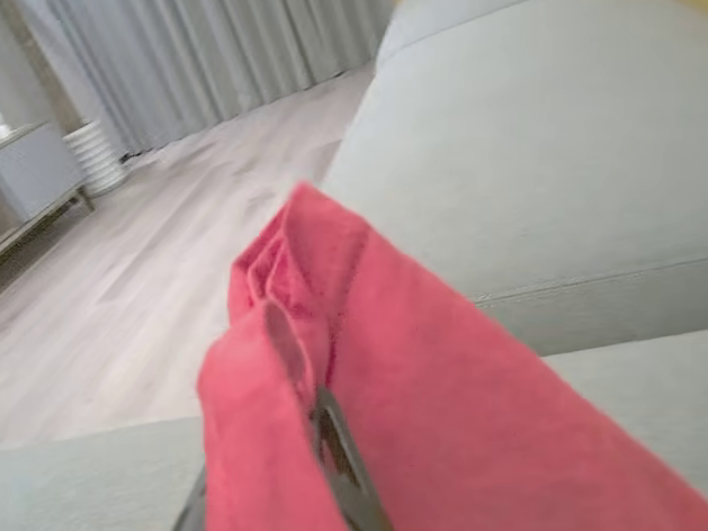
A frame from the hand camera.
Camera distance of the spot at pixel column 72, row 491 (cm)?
33.6 cm.
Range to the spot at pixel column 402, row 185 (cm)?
63.1 cm.
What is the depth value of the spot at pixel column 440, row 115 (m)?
0.791 m.
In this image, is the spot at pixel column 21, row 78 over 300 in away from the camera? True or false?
False.
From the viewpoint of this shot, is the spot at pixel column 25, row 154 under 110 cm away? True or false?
False.
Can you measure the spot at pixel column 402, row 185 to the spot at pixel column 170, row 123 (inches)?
134.3 in.
